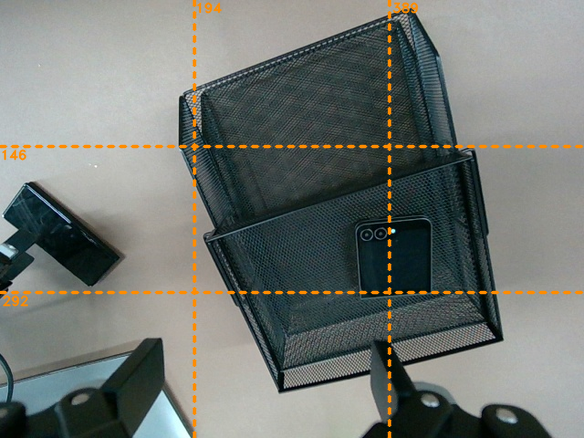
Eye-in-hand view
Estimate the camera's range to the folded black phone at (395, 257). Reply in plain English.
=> Estimated at 0.340 m.
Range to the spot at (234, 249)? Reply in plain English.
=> The spot at (234, 249) sits about 0.369 m away.
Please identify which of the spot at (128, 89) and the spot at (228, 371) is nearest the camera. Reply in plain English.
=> The spot at (128, 89) is closest.
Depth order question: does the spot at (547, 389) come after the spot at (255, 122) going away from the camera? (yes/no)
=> Yes
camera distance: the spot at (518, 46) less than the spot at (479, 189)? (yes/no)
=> No
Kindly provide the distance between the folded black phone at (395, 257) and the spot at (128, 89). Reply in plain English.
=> Straight line: 0.375 m.
